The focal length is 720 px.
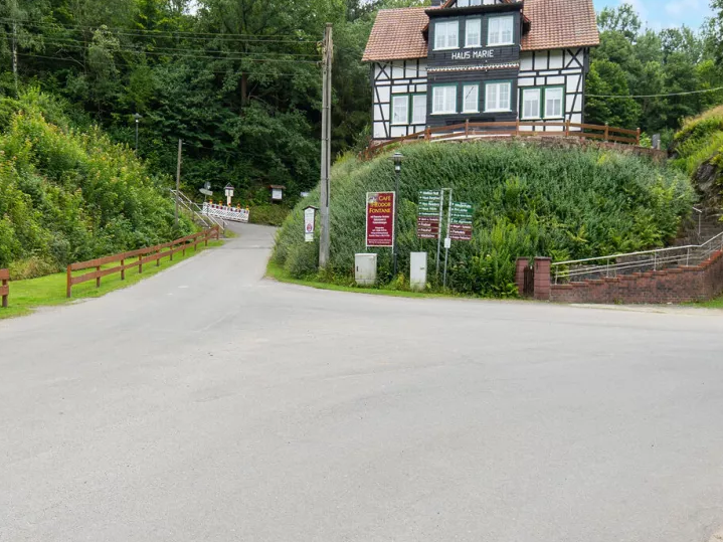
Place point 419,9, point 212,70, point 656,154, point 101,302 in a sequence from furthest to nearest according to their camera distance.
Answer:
point 212,70 → point 419,9 → point 656,154 → point 101,302

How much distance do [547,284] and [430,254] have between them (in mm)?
4388

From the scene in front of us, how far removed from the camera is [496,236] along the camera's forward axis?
83.5 ft

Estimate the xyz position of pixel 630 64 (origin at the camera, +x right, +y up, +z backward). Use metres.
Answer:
(24.08, 18.87, -69.08)

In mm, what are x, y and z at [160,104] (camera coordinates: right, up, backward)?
(-16368, 13381, -55993)

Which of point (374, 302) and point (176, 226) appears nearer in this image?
point (374, 302)

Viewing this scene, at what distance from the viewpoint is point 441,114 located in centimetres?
4068

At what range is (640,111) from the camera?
65.7m

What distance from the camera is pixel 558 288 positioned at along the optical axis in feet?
78.5

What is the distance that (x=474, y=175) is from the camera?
2825 centimetres

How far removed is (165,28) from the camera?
61.1 m

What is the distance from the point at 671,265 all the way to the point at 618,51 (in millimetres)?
49842

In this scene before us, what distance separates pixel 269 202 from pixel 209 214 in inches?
312

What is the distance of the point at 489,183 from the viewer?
2803 centimetres

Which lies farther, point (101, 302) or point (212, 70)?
point (212, 70)

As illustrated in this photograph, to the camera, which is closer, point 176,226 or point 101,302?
point 101,302

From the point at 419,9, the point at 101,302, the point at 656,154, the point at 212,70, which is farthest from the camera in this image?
the point at 212,70

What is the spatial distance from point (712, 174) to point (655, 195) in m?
10.2

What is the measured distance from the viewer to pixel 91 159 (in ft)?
123

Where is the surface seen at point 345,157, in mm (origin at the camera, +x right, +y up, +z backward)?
(-1165, 6366, -40247)

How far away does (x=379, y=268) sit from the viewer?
27016mm

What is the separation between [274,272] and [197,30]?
39.5m

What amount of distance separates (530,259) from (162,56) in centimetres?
4368
